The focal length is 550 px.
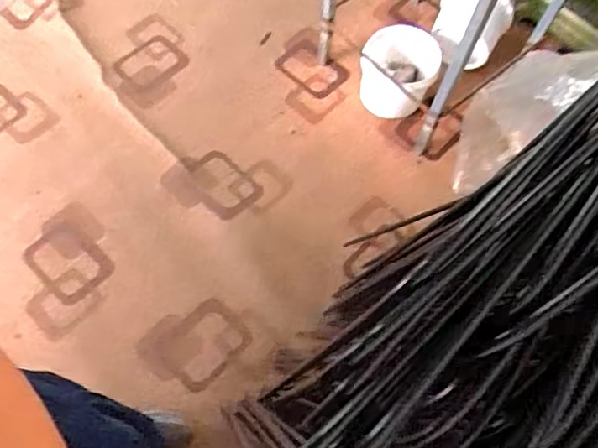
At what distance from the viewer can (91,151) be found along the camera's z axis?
134.3 centimetres

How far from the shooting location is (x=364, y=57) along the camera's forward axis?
3.849 feet

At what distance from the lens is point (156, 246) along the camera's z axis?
1201mm

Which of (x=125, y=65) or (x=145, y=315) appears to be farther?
(x=125, y=65)

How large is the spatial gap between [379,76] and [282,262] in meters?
0.460

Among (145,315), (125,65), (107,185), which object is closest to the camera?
(145,315)

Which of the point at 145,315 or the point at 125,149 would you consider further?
the point at 125,149

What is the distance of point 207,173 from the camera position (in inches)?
50.27

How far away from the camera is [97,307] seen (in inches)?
46.59

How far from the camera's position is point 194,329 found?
3.780ft

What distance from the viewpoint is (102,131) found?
136.7cm

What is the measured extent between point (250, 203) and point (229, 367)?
0.362 metres

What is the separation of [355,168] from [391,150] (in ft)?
0.318

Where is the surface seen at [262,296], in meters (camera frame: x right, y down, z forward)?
(-0.077, 0.154, 1.158)

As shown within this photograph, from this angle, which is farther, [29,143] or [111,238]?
[29,143]

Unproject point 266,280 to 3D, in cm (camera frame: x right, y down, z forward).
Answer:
(-6.9, 12.1, 116.5)

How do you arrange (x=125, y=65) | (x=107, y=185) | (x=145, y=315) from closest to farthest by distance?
(x=145, y=315), (x=107, y=185), (x=125, y=65)

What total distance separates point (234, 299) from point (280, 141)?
15.60 inches

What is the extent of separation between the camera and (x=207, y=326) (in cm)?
115.2

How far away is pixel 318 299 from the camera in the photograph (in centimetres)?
114.5

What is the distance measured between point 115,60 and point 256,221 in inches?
24.62

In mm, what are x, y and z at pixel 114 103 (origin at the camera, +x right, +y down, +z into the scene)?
(-462, -302, 1384)

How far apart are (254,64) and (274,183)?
1.025 feet
